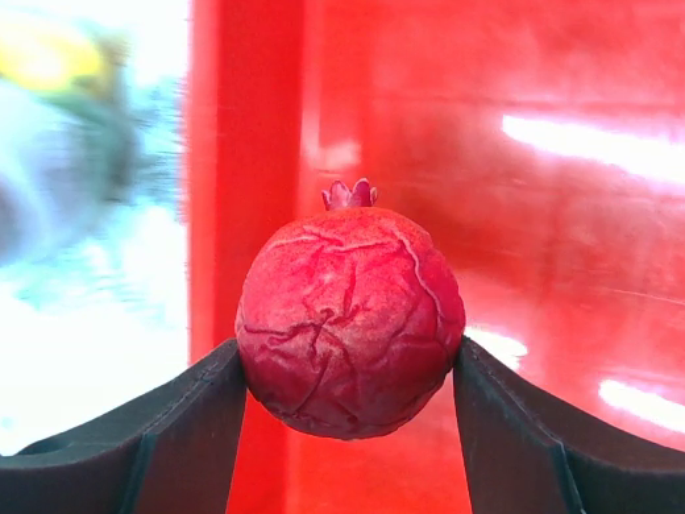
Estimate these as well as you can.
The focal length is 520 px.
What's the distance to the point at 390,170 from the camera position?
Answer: Around 0.26 meters
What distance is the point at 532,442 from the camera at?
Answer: Around 0.08 meters
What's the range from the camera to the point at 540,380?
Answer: Around 0.24 meters
